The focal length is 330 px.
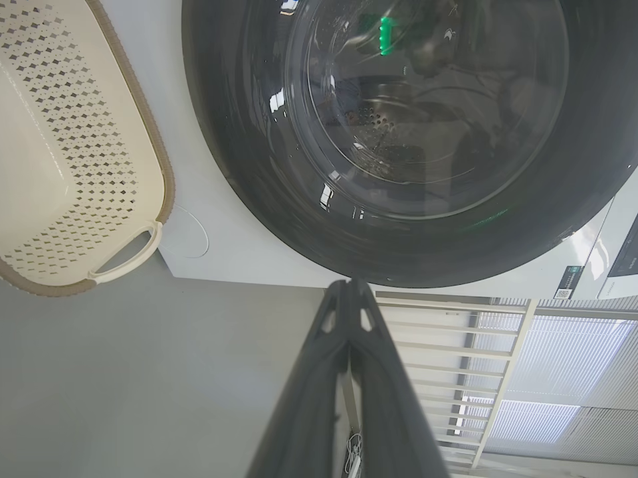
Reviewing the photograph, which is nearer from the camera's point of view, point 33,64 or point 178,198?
point 33,64

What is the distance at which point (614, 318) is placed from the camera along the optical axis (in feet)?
3.522

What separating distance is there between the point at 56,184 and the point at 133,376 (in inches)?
12.72

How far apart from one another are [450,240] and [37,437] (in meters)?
0.557

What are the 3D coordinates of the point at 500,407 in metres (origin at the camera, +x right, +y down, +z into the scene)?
(0.922, 0.862, 1.548)

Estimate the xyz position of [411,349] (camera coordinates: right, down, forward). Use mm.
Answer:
(454, 542, 1544)

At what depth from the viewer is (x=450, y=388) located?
1527 mm

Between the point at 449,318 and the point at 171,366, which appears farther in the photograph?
the point at 449,318

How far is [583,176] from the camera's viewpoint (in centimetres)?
30.1

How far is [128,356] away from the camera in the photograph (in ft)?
1.820

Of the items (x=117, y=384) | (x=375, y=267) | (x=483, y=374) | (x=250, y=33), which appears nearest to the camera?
(x=250, y=33)

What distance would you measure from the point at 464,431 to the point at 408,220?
1.802 meters

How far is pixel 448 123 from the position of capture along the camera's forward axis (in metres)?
0.351

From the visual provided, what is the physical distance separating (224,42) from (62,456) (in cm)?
54.6

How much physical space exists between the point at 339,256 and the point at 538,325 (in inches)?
46.82

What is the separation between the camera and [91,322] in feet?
1.608

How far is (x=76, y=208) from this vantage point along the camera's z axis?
0.439m

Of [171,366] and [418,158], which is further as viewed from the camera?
[171,366]

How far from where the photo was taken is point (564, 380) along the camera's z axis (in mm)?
1334

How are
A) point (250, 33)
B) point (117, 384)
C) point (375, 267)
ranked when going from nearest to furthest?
point (250, 33)
point (375, 267)
point (117, 384)

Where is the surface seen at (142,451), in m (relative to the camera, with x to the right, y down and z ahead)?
(-0.299, 0.362, 0.579)

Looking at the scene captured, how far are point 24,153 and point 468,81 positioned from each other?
1.681ft

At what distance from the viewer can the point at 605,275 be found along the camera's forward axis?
38.8 cm
